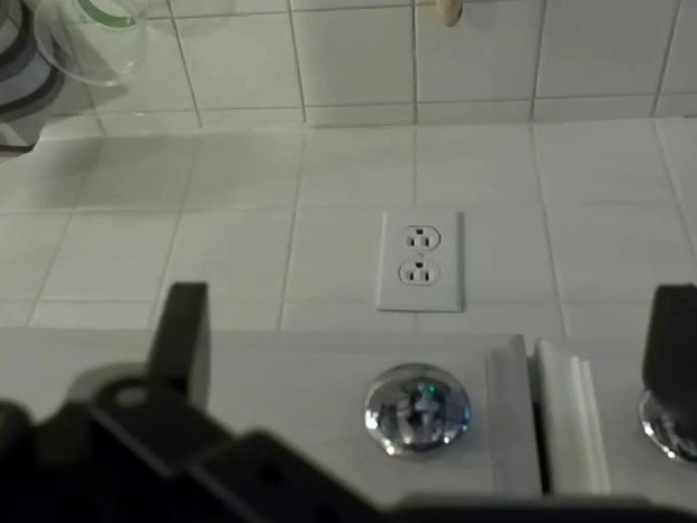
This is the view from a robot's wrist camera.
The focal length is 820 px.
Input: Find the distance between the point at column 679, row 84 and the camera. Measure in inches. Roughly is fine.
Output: 31 in
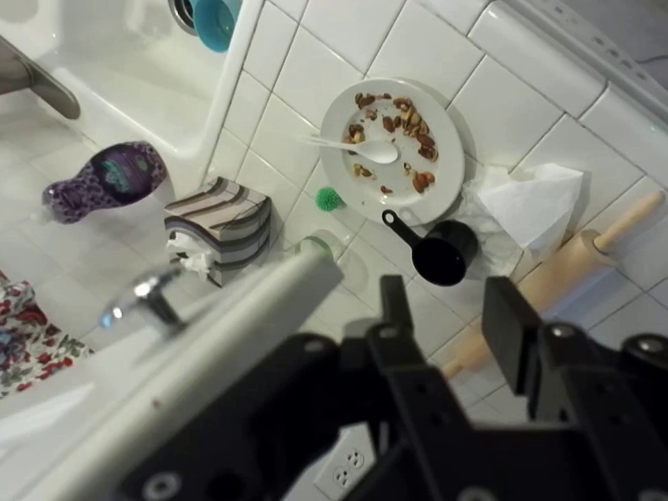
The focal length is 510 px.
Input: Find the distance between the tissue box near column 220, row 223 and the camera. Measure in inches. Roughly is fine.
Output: 31 in
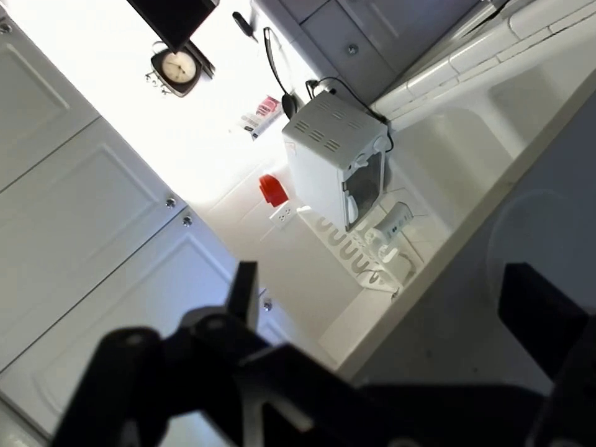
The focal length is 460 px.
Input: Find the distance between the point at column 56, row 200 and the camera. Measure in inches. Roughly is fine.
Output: 49 in
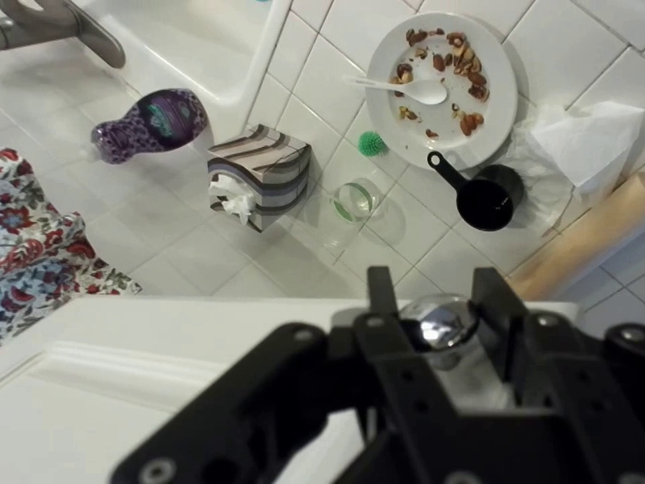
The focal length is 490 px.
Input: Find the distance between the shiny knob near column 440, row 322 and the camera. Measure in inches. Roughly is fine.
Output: 7 in
